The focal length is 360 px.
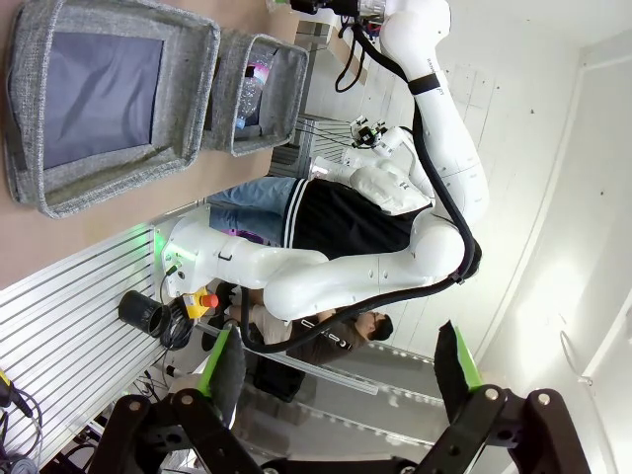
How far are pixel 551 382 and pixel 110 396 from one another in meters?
2.56

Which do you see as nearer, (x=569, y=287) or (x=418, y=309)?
(x=569, y=287)

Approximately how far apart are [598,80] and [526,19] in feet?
3.14

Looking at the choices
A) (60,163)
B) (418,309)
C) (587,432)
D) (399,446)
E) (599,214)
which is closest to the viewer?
(60,163)

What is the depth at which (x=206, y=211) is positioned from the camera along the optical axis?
0.97m

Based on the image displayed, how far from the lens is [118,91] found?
387mm

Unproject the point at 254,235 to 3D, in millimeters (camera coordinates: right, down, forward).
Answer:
(-316, -33, 1790)

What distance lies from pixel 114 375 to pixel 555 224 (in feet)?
11.15

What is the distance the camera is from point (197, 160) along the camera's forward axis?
2.087ft

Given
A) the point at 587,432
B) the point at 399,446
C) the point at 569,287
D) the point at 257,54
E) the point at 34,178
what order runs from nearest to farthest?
1. the point at 34,178
2. the point at 257,54
3. the point at 587,432
4. the point at 569,287
5. the point at 399,446

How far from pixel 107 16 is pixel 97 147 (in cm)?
16.8

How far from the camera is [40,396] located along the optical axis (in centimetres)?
50.3

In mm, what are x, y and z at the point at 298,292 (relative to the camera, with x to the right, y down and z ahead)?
(-37, 103, 726)

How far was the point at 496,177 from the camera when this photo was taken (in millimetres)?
3146

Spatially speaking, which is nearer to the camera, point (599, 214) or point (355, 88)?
point (599, 214)

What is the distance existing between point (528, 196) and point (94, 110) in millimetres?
3623

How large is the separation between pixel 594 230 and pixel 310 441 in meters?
2.89

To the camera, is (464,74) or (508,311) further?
(508,311)

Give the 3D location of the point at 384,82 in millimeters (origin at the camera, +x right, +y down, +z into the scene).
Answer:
(654, -1546, 3199)

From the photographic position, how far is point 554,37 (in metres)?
2.59

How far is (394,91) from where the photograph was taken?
3201 millimetres

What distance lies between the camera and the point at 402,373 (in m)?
3.60

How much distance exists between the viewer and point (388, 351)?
3.88 meters
